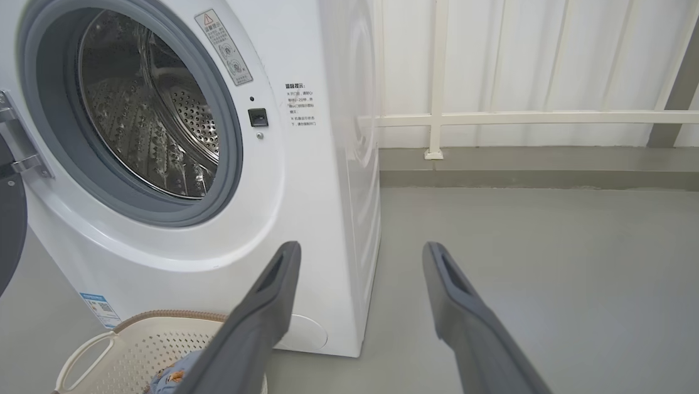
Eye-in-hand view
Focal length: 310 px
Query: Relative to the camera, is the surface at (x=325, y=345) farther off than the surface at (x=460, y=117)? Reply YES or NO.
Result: NO
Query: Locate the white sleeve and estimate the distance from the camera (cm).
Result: Not in the image
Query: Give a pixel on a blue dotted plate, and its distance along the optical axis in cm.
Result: Not in view
